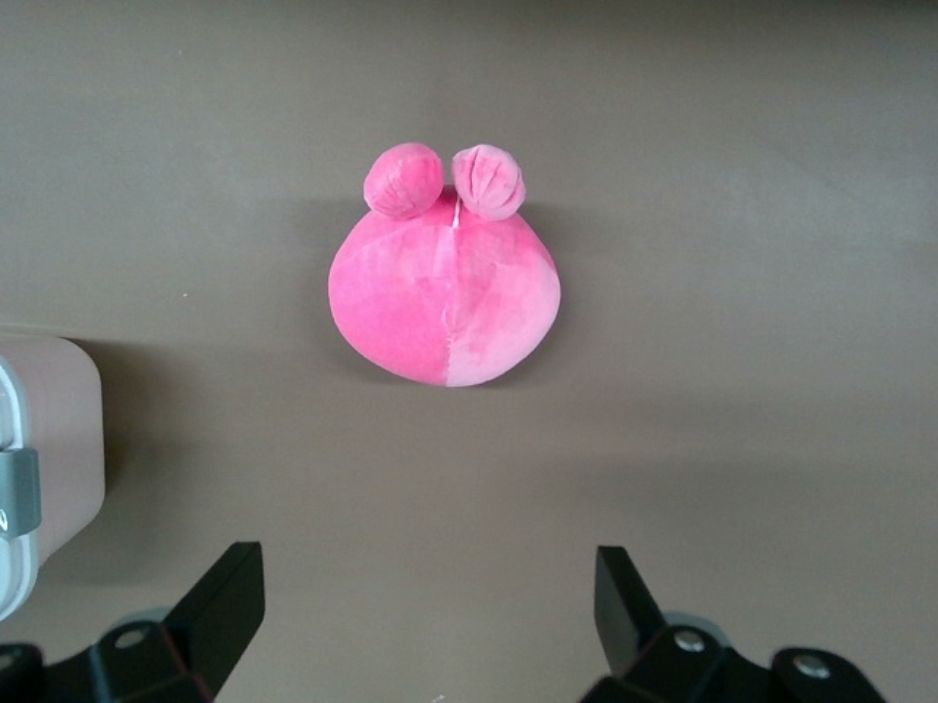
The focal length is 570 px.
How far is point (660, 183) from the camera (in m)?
0.532
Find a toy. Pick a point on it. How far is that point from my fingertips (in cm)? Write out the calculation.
Where the fingertips would meet: at (435, 560), depth ≈ 16.4 cm
Toy: at (444, 284), depth ≈ 40.6 cm
Forward = object depth - fingertip depth = 40.6 - 16.4 = 24.2 cm
Right of the fingertips ≈ -0.9 cm
Down from the fingertips ≈ -10.9 cm
Total distance = √(forward² + right² + down²) = √(24.2² + (-0.9)² + (-10.9)²) = 26.6 cm
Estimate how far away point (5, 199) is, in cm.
52.4
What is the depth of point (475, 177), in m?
0.377
